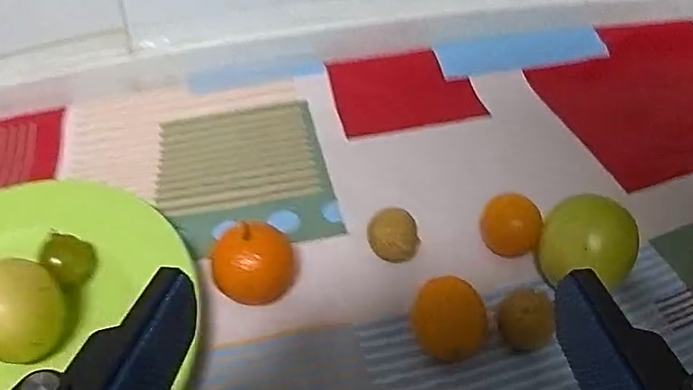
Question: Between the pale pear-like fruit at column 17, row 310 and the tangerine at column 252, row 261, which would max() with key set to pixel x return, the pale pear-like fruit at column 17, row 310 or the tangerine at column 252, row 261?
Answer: The tangerine.

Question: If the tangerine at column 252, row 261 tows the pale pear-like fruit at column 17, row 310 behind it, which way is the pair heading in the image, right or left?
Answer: Right.

